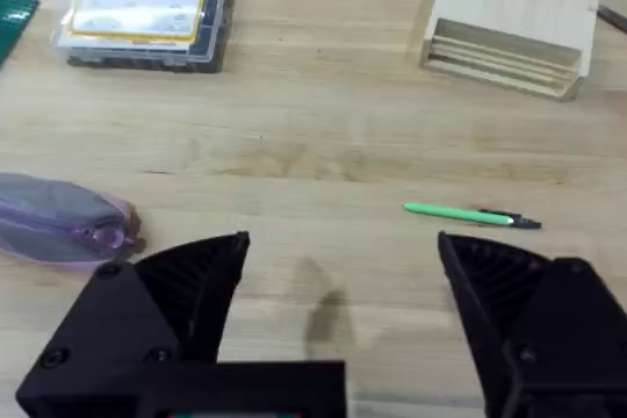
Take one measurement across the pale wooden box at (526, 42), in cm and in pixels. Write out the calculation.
Actual span: about 18.3 cm
Edges: (426, 29), (591, 52)
Span in pixels = sqrt((591 - 426)^2 + (52 - 29)^2) = 167 px
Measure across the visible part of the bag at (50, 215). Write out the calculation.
Actual span: about 8.1 cm
Edges: (43, 262), (56, 181)
Span in pixels = sqrt((56 - 43)^2 + (262 - 181)^2) = 82 px
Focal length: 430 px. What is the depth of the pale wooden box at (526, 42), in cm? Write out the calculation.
Depth = focal length * actual span / span in pixels = 430 * 18.3 / 167 = 47.1 cm
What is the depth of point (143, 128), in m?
0.508
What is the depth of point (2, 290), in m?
0.446
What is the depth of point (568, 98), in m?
0.504
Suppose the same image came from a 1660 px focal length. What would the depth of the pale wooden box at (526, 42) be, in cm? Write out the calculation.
Depth = focal length * actual span / span in pixels = 1660 * 18.3 / 167 = 181.9 cm
